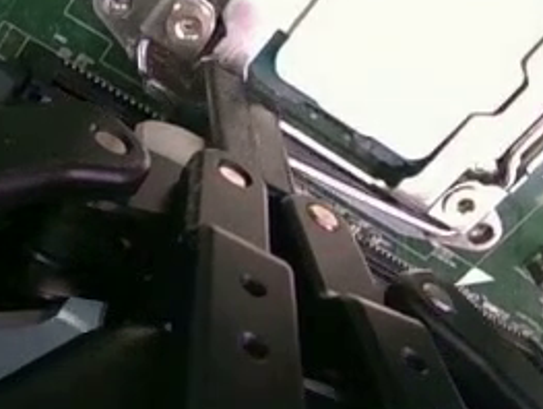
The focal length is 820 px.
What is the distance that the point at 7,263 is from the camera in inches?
4.03

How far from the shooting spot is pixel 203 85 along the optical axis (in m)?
0.15

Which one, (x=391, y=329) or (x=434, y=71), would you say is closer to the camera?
(x=391, y=329)

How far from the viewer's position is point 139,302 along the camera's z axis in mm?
107

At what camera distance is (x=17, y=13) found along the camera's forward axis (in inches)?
5.84

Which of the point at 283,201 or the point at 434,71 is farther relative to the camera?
the point at 434,71

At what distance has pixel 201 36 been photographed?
0.15m

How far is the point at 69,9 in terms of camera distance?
5.88 inches

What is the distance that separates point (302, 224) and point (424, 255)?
76mm

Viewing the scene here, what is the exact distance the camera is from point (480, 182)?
0.577 ft

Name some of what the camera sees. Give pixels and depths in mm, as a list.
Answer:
- cpu (416, 13): 150 mm

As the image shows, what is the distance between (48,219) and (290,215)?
1.50 inches

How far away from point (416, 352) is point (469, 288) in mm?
103

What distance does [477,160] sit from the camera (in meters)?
0.17

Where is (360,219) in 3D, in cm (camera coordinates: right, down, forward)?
(1.9, 0.3, 18.4)

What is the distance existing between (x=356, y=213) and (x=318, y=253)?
6.7cm

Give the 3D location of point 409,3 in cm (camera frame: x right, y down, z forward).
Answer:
(2.4, -3.6, 14.9)

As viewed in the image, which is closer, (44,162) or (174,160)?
(44,162)
